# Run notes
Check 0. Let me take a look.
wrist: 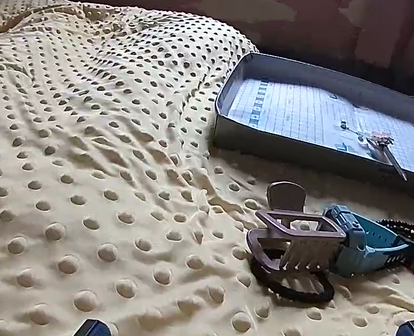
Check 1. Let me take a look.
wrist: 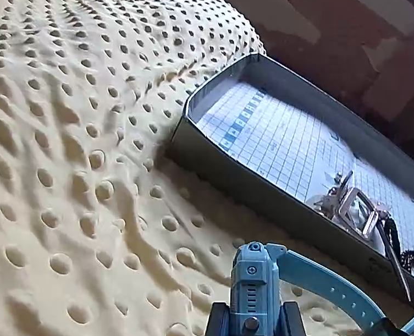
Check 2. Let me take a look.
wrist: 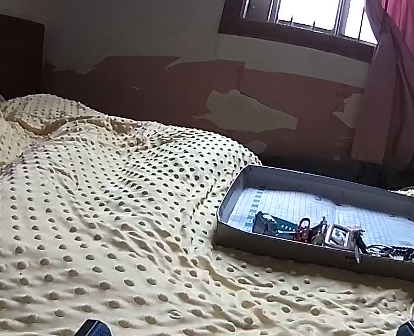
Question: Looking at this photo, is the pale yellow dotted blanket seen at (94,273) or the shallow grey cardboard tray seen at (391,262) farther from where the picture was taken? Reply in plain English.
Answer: The farther one is the shallow grey cardboard tray.

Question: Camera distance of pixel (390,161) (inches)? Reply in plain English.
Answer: That's 48.3 inches.

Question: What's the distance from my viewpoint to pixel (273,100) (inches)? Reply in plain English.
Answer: 53.4 inches, roughly.

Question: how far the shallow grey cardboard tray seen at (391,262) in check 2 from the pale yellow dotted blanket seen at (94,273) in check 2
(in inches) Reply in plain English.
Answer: They're about 13.8 inches apart.

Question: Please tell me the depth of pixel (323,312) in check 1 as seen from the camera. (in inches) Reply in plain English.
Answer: Maybe 7.5 inches.

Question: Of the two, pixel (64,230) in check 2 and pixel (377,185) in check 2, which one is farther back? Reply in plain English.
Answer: That would be pixel (377,185) in check 2.

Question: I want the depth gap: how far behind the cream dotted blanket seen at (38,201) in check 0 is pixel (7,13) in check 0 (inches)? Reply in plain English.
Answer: Roughly 18.4 inches farther from the camera.

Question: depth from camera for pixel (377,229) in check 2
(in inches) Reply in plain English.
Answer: I'd say 19.9 inches.

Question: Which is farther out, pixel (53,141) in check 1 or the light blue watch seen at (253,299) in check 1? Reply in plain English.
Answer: Pixel (53,141) in check 1 lies farther out.

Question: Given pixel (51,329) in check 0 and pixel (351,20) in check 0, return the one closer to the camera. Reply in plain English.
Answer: It's pixel (51,329) in check 0.

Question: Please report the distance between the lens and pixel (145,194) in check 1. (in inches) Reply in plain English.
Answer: Depth: 7.8 inches.

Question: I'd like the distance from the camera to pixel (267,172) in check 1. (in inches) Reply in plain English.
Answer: About 11.3 inches.

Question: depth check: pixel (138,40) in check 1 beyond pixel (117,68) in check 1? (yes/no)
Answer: Yes

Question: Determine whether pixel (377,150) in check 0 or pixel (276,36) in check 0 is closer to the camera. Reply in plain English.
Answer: Pixel (377,150) in check 0, I think.

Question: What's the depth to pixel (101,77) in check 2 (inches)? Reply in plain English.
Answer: 58.8 inches or so.

